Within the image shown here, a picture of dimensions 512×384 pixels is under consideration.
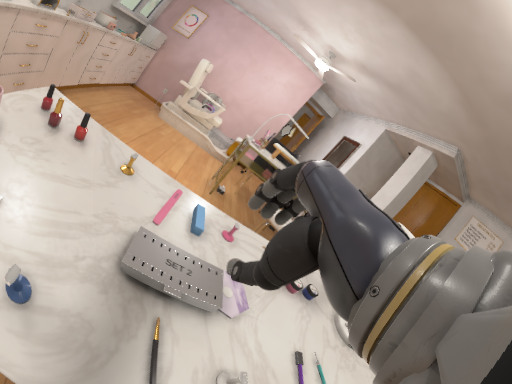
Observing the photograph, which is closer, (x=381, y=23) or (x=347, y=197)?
(x=347, y=197)

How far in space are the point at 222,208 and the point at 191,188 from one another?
428 millimetres

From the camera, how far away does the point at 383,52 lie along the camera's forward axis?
1499mm

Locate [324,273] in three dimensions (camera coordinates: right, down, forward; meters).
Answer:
(0.029, 0.035, 0.081)

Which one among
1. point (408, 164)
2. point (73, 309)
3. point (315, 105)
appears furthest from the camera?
point (315, 105)

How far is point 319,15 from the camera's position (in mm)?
1706

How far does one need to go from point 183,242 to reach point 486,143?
2.427m

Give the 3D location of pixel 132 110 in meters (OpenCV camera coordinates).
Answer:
(-1.822, -1.202, 2.533)

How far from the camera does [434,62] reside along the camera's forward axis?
3.324 ft

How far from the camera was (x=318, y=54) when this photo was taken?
107.31 inches

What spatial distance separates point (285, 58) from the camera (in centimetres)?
331.8

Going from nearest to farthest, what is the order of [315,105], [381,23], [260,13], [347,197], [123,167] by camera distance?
1. [347,197]
2. [123,167]
3. [381,23]
4. [260,13]
5. [315,105]

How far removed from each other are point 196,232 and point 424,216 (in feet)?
11.125

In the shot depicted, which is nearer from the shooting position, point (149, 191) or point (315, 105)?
point (149, 191)

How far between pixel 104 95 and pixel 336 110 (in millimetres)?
4749

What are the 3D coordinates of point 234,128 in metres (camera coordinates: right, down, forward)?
(-0.414, -1.224, 3.870)

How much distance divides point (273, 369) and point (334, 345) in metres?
0.282

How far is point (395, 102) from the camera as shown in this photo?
2.138 m

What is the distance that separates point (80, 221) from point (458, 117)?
254.0 centimetres

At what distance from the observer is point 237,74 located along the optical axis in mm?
3402

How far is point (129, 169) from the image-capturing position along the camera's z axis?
441 millimetres

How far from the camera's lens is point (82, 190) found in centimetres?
30.0
